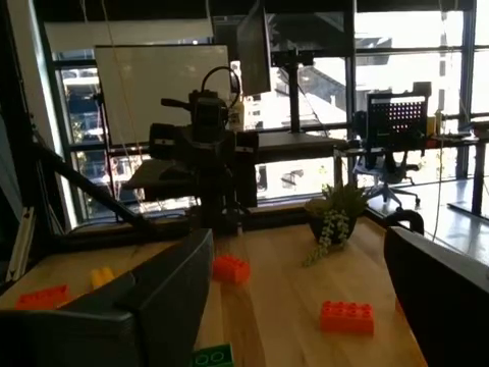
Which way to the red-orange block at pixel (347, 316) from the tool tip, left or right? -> right
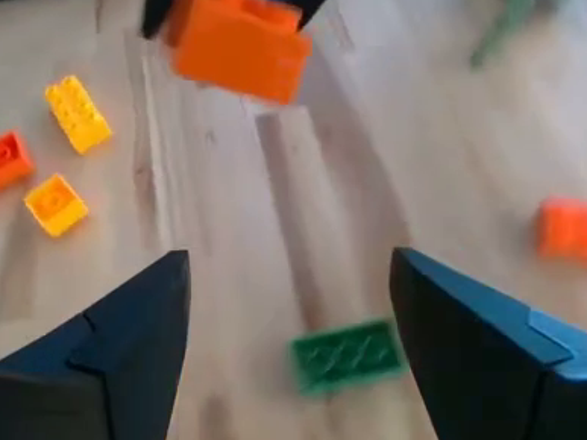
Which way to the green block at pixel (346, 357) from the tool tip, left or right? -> right
